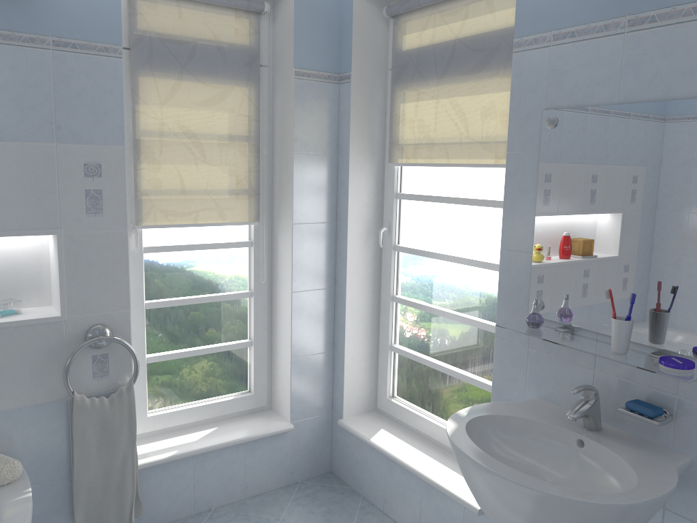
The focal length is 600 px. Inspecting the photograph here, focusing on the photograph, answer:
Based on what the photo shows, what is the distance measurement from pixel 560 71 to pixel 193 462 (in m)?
2.22

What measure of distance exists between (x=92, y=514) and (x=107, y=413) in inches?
16.9

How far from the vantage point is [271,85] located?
2.94 m

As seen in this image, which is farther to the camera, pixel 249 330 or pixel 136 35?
pixel 249 330

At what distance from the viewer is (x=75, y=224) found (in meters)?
2.33

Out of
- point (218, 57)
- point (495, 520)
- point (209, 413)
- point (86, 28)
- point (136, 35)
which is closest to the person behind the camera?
point (495, 520)

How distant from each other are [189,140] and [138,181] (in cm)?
29

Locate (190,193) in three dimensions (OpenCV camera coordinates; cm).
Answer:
(-72, -31, 275)

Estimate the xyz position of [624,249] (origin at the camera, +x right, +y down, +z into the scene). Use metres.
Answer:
(0.81, -0.03, 1.76)

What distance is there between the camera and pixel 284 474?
305cm

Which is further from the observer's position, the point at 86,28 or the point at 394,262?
the point at 394,262

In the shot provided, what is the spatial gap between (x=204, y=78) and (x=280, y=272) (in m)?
0.97

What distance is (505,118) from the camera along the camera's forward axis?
2.32 metres

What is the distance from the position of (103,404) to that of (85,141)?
40.9 inches

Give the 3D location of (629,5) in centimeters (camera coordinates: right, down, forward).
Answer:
(79, -72, 171)

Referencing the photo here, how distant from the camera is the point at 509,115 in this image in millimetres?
2082

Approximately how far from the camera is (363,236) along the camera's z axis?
300 cm

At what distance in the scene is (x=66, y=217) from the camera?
7.57 ft

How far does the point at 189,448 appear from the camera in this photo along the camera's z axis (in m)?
2.72

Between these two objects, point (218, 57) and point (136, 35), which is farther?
point (218, 57)

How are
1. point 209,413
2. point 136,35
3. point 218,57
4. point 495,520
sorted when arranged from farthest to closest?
point 209,413, point 218,57, point 136,35, point 495,520

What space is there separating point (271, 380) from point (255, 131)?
4.18 feet

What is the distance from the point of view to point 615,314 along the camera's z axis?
167 cm
